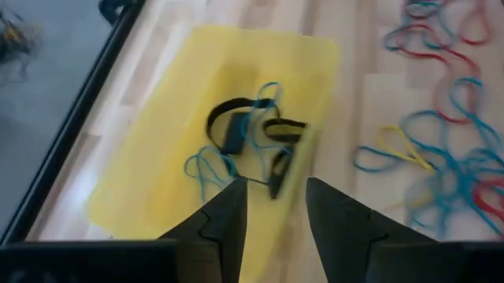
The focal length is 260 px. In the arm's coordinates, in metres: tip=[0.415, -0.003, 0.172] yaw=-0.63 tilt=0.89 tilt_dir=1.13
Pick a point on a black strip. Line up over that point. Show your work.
Black strip: at (28, 209)
Where the gripper would land: (304, 243)
Offset right in the image ≈ -0.363 m
Offset up in the image ≈ 0.056 m
Image right, in the arm's axes = (cos(yaw), sin(yaw)) = (cos(-0.63), sin(-0.63)) = (0.808, -0.589)
Image up, in the arm's axes = (-sin(yaw), cos(yaw)) = (0.589, 0.808)
Move = offset right · image right + offset up · image up = -0.363 · (0.808, -0.589) + 0.056 · (0.589, 0.808) = (-0.260, 0.259) m
Target = tip + move = (0.415, -0.003) + (-0.260, 0.259) = (0.155, 0.256) m
Length of the move = √((-0.260)² + 0.259²) = 0.367 m
Lined up to begin with (within 0.02 m)? 0.367 ≥ 0.02, so no
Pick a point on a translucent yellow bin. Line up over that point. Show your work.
Translucent yellow bin: at (231, 59)
Where the gripper would land: (304, 243)
Offset right in the image ≈ -0.072 m
Offset up in the image ≈ 0.237 m
Image right, in the arm's axes = (cos(yaw), sin(yaw)) = (cos(-0.63), sin(-0.63)) = (0.808, -0.589)
Image up, in the arm's axes = (-sin(yaw), cos(yaw)) = (0.589, 0.808)
Move = offset right · image right + offset up · image up = -0.072 · (0.808, -0.589) + 0.237 · (0.589, 0.808) = (0.081, 0.234) m
Target = tip + move = (0.415, -0.003) + (0.081, 0.234) = (0.496, 0.231) m
Length of the move = √(0.081² + 0.234²) = 0.248 m
Lined up to begin with (within 0.02 m)? 0.248 ≥ 0.02, so no
